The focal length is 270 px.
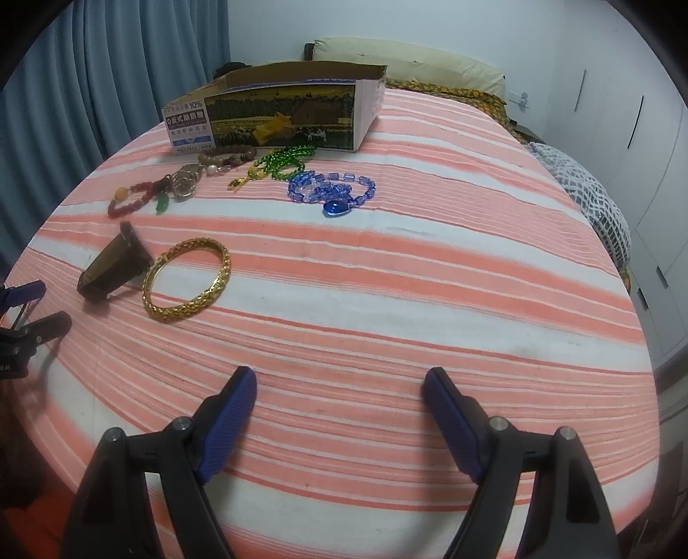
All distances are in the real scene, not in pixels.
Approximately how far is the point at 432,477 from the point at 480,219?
19.4 cm

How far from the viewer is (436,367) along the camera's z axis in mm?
110

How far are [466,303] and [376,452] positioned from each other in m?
0.10

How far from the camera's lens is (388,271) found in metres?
0.16

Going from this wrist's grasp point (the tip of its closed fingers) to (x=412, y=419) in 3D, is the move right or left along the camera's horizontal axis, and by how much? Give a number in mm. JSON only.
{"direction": "right", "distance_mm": 32}

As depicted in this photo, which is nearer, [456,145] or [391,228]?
[391,228]

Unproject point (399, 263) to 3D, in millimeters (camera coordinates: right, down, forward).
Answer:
(38, -21, 162)

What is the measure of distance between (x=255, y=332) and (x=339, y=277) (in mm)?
58

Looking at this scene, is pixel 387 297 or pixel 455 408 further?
pixel 387 297

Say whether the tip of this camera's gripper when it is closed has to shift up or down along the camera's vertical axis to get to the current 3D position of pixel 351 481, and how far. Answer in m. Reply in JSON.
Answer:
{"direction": "down", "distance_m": 0.040}

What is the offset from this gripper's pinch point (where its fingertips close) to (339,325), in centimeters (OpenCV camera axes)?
(-0.1, -2.2, 0.6)

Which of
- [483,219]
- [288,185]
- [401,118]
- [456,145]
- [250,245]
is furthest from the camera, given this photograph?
[401,118]

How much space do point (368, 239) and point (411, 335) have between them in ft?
0.24

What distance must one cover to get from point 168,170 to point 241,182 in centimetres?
14.6

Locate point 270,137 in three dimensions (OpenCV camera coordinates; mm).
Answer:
(-81, -188, 264)

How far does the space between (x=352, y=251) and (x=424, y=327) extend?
6.7 cm

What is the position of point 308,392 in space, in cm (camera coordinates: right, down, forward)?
(-1.4, 4.3, 11.5)

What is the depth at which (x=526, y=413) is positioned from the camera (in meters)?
0.10

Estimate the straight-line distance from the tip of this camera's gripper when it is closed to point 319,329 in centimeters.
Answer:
2.3

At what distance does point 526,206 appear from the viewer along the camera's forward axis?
0.708 ft

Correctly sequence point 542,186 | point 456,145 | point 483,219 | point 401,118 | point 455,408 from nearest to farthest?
point 455,408 < point 483,219 < point 542,186 < point 456,145 < point 401,118

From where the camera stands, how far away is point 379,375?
0.392 feet

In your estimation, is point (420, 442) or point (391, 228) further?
point (391, 228)

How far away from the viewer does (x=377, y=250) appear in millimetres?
168

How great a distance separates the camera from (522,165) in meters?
0.28

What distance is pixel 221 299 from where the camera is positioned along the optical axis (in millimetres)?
144

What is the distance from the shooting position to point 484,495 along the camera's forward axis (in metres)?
0.04
